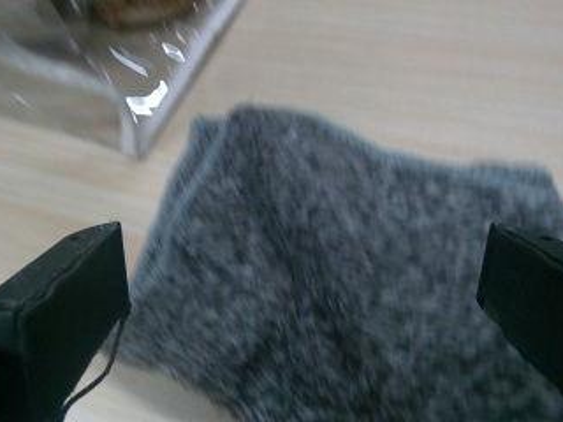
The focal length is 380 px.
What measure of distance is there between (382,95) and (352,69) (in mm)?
27

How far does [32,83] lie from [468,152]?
26.6cm

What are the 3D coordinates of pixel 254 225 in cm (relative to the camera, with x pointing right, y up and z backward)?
(-1.2, -0.7, -16.6)

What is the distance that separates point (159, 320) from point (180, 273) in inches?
0.88

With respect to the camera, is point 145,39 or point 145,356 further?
point 145,39

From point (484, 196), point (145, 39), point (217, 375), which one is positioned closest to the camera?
point (217, 375)

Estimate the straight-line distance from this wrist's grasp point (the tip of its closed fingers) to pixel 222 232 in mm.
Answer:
65

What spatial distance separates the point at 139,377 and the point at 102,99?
0.547 ft

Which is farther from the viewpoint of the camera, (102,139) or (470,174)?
(102,139)

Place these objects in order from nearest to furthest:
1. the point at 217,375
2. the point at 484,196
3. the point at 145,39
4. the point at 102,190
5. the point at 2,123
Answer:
the point at 217,375
the point at 484,196
the point at 102,190
the point at 2,123
the point at 145,39

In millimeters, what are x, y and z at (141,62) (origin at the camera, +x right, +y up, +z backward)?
(-91, 97, -246)

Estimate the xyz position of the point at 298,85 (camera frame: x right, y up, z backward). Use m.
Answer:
(0.010, 0.073, -0.224)

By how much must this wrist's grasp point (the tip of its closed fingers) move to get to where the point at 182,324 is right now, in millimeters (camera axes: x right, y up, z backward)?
(-44, -38, -37)

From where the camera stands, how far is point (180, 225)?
179 mm

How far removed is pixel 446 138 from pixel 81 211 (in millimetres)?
189

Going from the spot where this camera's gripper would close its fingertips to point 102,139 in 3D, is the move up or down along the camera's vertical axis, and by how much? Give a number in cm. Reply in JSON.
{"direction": "up", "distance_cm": 4.7}

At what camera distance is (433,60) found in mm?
226

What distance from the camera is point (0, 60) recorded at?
25.8 centimetres

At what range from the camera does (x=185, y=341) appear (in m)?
0.144

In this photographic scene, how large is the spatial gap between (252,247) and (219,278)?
1.9 cm

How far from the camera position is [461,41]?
0.233 metres

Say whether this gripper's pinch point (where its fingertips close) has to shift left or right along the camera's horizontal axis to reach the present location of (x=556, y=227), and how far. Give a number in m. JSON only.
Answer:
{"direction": "right", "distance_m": 0.103}

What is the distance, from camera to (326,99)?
217 millimetres

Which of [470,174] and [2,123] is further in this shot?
[2,123]

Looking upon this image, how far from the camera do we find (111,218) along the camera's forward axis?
18.7 centimetres

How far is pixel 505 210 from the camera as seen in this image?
156 millimetres

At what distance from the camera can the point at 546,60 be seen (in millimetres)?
220
